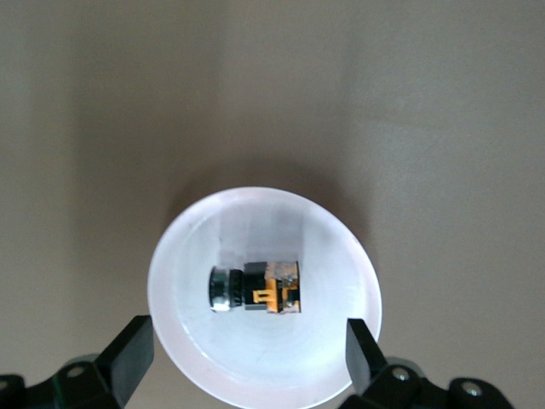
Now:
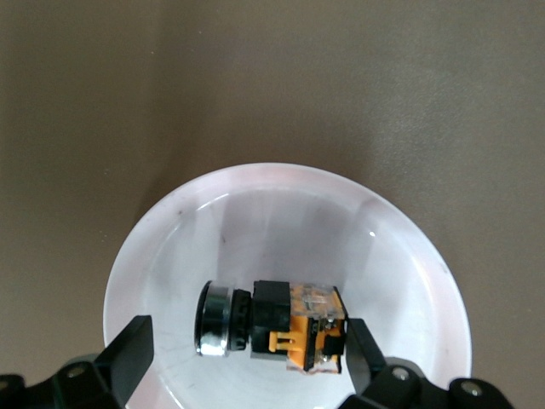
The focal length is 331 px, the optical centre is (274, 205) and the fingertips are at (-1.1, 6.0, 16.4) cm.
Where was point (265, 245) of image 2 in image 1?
[248, 239]
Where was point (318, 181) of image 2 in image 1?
[275, 195]
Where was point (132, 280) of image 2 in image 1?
[164, 272]
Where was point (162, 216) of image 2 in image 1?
[178, 228]
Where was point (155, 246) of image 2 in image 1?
[176, 249]
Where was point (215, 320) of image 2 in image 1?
[219, 289]
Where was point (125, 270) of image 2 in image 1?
[158, 267]
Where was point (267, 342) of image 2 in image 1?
[252, 297]
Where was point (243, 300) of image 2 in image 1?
[236, 274]
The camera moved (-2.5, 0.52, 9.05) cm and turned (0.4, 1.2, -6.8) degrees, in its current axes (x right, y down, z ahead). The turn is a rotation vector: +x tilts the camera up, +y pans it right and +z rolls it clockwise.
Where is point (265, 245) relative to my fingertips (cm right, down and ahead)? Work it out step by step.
In image 1: (248, 239)
Lens distortion: small
With the camera's turn undone = (248, 239) rotated by (-0.4, -1.2, 6.8) degrees = (237, 238)
Parallax in x = 237 - 265 = -28 px
Pixels from centre = 237 - 274 = -37 px
Depth = (focal length · move right - pixels from centre · move ahead) / parallax = (331 · (-2.5) - (-37) · 9.05) / (-28) = (-827.5 - (-334.85)) / (-28) = -492.65 / (-28) = 17.6 cm
Right of the camera = (x - centre x) · depth / focal length = (265 - 274) · 17.6 / 331 = -0.5 cm
Down from the camera = (y - centre y) · depth / focal length = (245 - 205) · 17.6 / 331 = 2.1 cm
From the fingertips = (right, down, depth) - fingertips = (-0.5, 2.1, 17.6) - (-1.1, 6.0, 16.4) = (0.6, -3.9, 1.2) cm
Between the fingers? no
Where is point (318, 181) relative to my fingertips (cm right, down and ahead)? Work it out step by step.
In image 1: (275, 195)
Lens distortion: small
With the camera's turn undone = (275, 195) rotated by (-0.4, -1.2, 6.8) degrees = (269, 197)
Parallax in x = 269 - 318 = -49 px
Pixels from centre = 269 - 274 = -5 px
Depth = (focal length · move right - pixels from centre · move ahead) / parallax = (331 · (-2.5) - (-5) · 9.05) / (-49) = (-827.5 - (-45.25)) / (-49) = -782.25 / (-49) = 16.0 cm
Right of the camera = (x - centre x) · depth / focal length = (318 - 274) · 16.0 / 331 = 2.1 cm
Down from the camera = (y - centre y) · depth / focal length = (181 - 205) · 16.0 / 331 = -1.2 cm
From the fingertips = (right, down, depth) - fingertips = (2.1, -1.2, 16.0) - (-1.1, 6.0, 16.4) = (3.2, -7.2, -0.4) cm
Between the fingers? no
